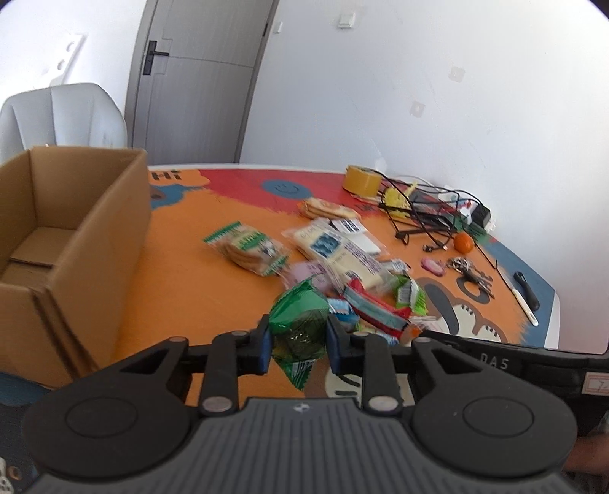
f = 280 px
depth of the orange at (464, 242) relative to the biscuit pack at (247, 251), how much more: The depth of the orange at (464, 242) minus the depth of the biscuit pack at (247, 251) comes out to 19.5 cm.
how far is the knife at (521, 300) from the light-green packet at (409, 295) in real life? The vector from the light-green packet at (409, 295) to the knife at (521, 300) has a length of 30.0 cm.
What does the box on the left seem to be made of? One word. Cardboard
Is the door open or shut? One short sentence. The door is shut.
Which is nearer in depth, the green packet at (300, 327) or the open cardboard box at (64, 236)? Looking at the green packet at (300, 327) and the open cardboard box at (64, 236), the camera sits closer to the green packet.
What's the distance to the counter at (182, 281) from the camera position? The camera depth at the counter at (182, 281) is 24.8 cm.
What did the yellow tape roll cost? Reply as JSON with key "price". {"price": "can't tell from the photo"}
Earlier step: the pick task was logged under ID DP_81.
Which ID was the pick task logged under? ID DP_81
